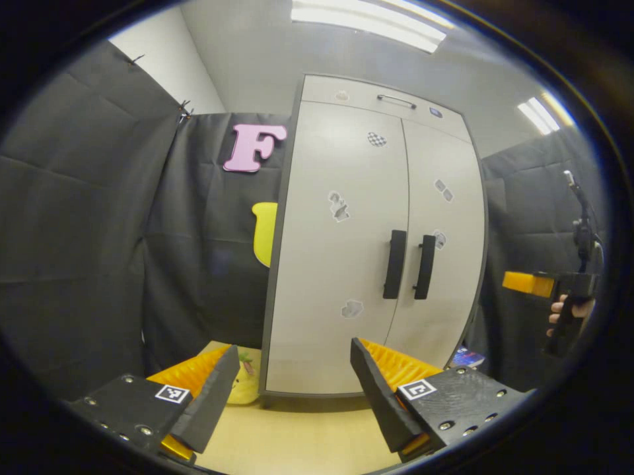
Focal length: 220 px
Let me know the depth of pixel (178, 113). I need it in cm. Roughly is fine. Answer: 90 centimetres
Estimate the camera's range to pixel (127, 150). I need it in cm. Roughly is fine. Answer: 57 centimetres
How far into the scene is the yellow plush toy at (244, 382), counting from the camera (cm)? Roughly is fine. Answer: 45 centimetres
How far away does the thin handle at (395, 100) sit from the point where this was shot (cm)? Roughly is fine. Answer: 48 centimetres
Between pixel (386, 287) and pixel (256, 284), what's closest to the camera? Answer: pixel (386, 287)
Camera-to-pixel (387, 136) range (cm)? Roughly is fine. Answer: 46 centimetres
